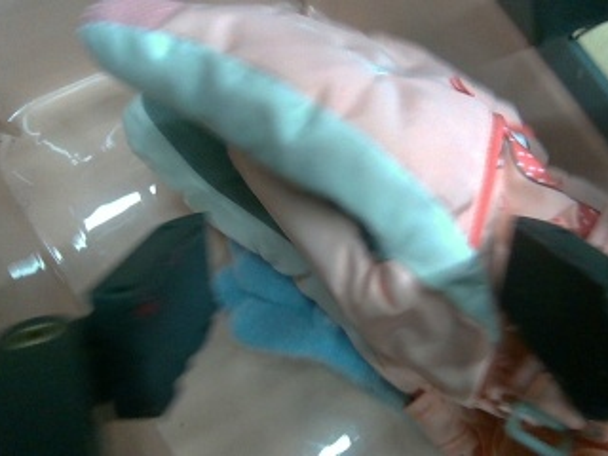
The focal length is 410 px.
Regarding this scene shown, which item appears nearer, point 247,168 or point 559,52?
point 247,168

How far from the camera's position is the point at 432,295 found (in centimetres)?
8.4

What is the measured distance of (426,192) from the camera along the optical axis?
7.9cm

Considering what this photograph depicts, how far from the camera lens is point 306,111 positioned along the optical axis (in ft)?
0.26

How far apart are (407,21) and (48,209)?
175 mm

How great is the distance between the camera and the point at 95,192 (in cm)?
17.8

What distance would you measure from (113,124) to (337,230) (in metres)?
0.14

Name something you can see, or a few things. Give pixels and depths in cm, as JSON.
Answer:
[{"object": "glove", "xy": [344, 143], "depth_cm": 7.7}]

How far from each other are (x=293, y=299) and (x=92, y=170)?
0.340 ft

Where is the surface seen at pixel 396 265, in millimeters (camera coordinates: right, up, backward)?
(19, -8, -84)

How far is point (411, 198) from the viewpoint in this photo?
0.08 meters

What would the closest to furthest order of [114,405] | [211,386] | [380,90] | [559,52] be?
[114,405]
[380,90]
[559,52]
[211,386]

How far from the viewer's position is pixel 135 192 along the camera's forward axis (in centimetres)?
18.2

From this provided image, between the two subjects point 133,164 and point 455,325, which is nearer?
point 455,325

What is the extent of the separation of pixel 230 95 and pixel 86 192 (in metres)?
0.12

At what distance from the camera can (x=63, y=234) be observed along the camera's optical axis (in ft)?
0.56

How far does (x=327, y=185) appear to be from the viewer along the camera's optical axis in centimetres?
8.3

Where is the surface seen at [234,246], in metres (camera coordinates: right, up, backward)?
(-0.027, -0.007, -0.166)
